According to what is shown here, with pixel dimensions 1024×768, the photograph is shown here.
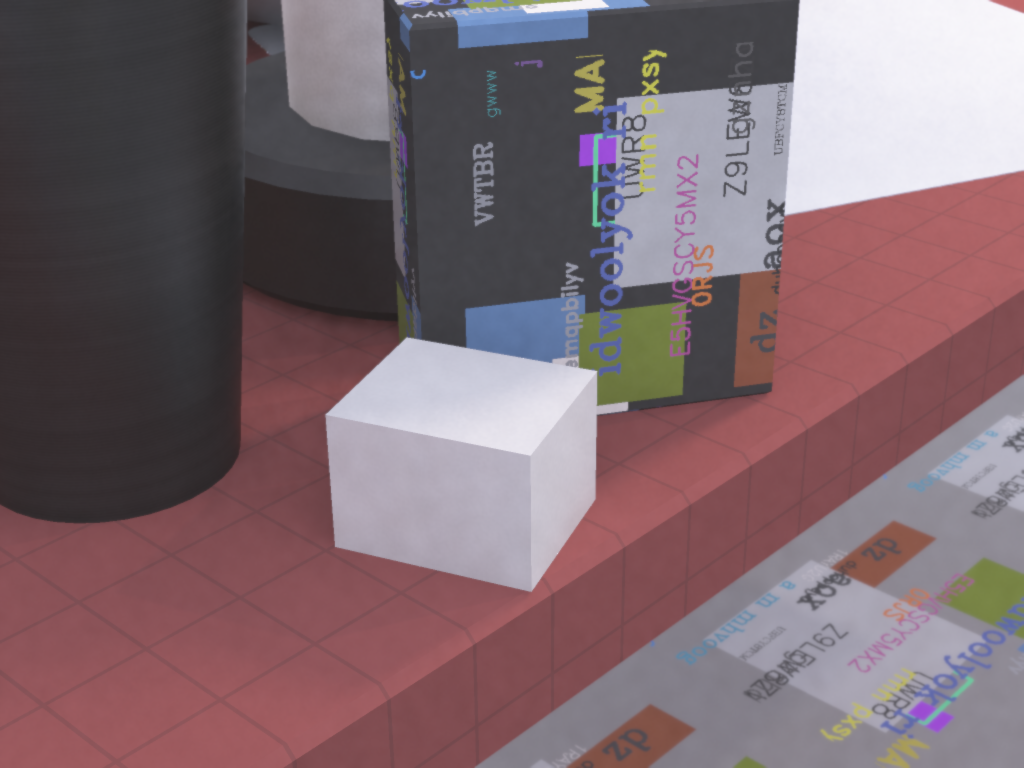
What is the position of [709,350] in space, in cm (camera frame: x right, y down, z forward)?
(4.0, -0.7, 33.2)

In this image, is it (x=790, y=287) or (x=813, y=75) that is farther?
(x=813, y=75)

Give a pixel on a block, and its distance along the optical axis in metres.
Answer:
(464, 461), 0.272 metres

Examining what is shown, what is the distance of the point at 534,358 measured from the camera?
322 millimetres

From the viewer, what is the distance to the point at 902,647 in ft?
4.914

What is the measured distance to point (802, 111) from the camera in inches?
19.70

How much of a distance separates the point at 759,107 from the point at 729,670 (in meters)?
1.210

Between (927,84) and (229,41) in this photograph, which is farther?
(927,84)

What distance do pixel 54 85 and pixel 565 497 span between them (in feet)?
0.358

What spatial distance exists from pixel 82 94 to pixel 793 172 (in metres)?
0.246

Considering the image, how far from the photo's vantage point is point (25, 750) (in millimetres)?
244

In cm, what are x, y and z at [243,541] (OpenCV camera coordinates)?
(-4.8, 2.8, 29.4)

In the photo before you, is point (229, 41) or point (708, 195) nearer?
point (229, 41)

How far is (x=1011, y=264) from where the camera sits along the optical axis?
39.8 centimetres

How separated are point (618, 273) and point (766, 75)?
0.153ft

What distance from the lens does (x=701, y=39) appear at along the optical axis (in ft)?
0.986

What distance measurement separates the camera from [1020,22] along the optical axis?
0.585m

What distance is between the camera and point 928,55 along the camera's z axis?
55.0cm
